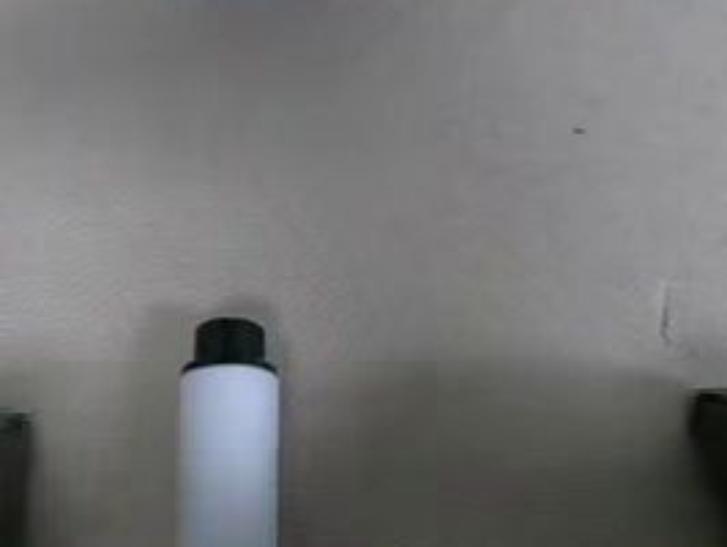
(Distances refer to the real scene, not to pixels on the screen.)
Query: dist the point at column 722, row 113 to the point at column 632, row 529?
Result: 0.050 m
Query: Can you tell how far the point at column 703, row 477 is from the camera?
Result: 0.109 m
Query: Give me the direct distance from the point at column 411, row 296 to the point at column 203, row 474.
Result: 0.031 m
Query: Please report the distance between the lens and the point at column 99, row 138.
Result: 0.122 m
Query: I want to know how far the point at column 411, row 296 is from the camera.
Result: 0.117 m
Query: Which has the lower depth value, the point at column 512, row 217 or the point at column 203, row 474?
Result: The point at column 203, row 474
